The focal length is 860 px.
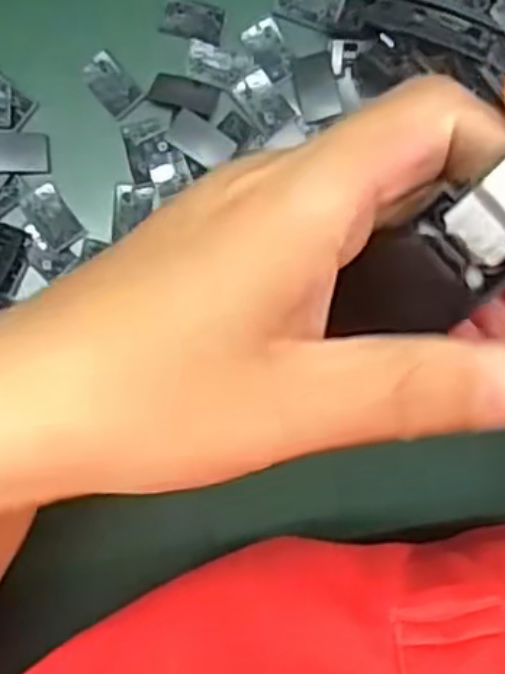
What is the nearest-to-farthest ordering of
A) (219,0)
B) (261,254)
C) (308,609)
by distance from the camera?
(261,254)
(308,609)
(219,0)

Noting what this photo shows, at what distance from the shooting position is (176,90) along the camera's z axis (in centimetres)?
33.1

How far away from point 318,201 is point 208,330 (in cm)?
3.4

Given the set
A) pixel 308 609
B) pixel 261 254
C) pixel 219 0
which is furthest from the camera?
pixel 219 0

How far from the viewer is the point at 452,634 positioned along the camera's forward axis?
0.707 feet

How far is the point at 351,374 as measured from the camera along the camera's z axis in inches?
7.06

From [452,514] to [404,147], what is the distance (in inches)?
8.33

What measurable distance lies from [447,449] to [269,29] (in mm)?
180

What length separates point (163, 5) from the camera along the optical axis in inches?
12.93

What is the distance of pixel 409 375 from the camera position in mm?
177

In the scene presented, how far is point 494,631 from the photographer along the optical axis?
0.708ft

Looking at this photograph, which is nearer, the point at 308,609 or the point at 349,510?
the point at 308,609

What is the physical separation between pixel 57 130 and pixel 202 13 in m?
0.072

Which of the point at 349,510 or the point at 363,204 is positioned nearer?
the point at 363,204

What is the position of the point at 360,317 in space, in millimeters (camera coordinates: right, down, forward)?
(25, -5, 198)

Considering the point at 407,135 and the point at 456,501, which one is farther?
the point at 456,501

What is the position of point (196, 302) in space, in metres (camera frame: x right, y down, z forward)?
(-0.011, -0.007, 0.166)

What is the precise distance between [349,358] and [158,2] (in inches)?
8.24

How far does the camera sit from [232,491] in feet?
1.139

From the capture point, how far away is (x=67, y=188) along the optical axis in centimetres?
33.2

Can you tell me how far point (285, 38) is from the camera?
328 mm

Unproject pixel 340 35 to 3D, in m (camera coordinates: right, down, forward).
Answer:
(0.034, -0.116, 0.326)

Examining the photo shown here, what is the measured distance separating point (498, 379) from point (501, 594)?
7.6cm
